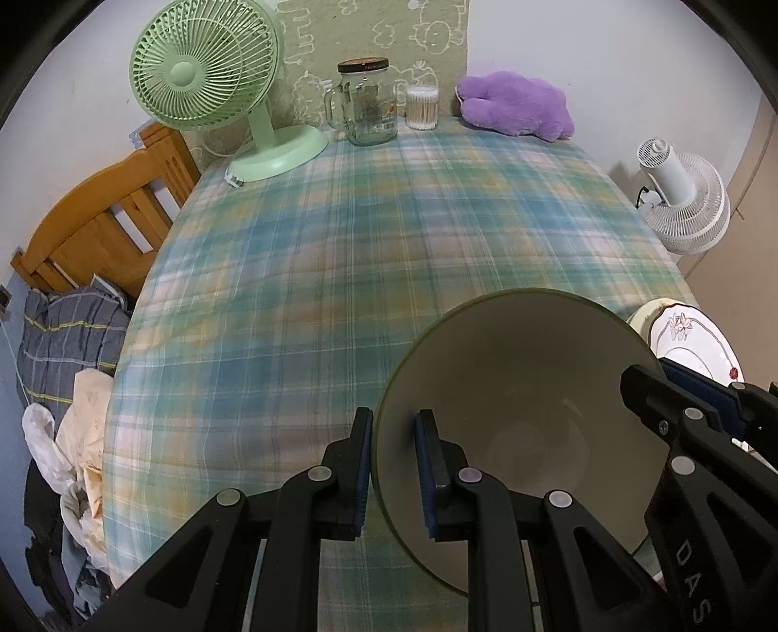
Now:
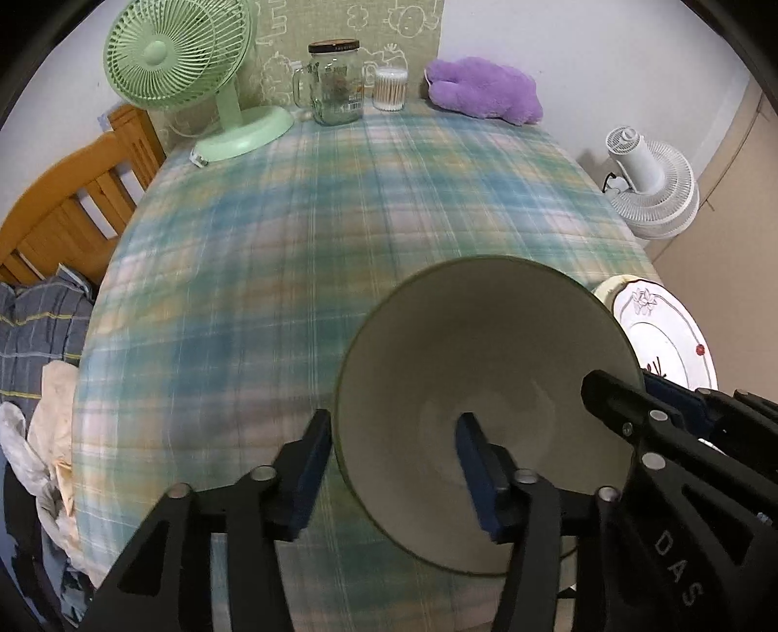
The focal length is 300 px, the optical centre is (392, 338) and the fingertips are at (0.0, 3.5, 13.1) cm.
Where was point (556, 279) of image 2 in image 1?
[592, 311]
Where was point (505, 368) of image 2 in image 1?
[544, 404]
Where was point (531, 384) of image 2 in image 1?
[565, 419]
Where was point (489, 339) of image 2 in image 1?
[529, 375]
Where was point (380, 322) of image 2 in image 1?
[423, 351]
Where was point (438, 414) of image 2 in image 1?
[476, 446]
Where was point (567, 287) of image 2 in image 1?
[603, 318]
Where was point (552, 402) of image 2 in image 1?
[583, 438]
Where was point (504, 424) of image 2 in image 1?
[539, 458]
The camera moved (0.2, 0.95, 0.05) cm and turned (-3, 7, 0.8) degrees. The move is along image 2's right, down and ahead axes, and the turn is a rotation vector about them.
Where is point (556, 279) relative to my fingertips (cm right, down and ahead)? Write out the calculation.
In image 1: (592, 311)
Lens distortion: too large to triangulate
Depth by eye ≈ 11.7 cm
Right of the camera ≈ 7.3 cm
Down from the camera ≈ -2.6 cm
Offset = (right, down, depth) - fingertips = (7.3, -2.6, 11.7) - (0.0, 3.5, 13.1) = (7.3, -6.1, -1.4) cm
If I closed now, would that point be between the fingertips? no
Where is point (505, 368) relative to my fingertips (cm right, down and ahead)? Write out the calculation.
In image 1: (544, 404)
Lens distortion: too large to triangulate
Depth by eye ≈ 13.9 cm
Right of the camera ≈ 5.6 cm
Down from the camera ≈ 1.5 cm
Offset = (right, down, depth) - fingertips = (5.6, 1.5, 13.9) - (0.0, 3.5, 13.1) = (5.6, -2.0, 0.8) cm
If I closed now, would that point be between the fingertips? no
